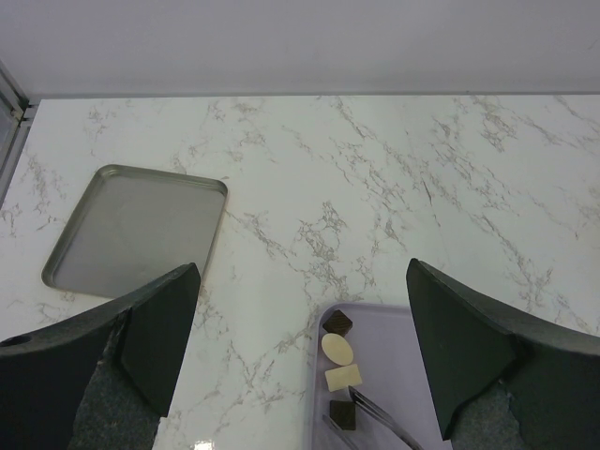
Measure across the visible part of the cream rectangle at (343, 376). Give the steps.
True size ≈ 3.6 cm
Endpoints: (326, 381), (359, 373)
Apparent size = √((359 − 326)² + (381 − 373)²) = 34 px
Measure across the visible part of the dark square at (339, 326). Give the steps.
True size ≈ 2.5 cm
Endpoints: (329, 317), (346, 332)
Apparent size = √((346 − 329)² + (332 − 317)²) = 23 px
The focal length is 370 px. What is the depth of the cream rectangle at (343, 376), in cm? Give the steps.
Distance = focal length × true size ÷ apparent size = 370 × 3.6 ÷ 34 = 39.2 cm
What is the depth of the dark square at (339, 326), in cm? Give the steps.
Distance = focal length × true size ÷ apparent size = 370 × 2.5 ÷ 23 = 40.2 cm
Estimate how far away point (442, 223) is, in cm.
51.8
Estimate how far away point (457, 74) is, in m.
0.66
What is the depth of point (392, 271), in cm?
47.3
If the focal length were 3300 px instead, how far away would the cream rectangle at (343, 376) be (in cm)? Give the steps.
Distance = focal length × true size ÷ apparent size = 3300 × 3.6 ÷ 34 = 349.4 cm
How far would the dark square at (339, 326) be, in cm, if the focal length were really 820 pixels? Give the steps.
Distance = focal length × true size ÷ apparent size = 820 × 2.5 ÷ 23 = 89.1 cm
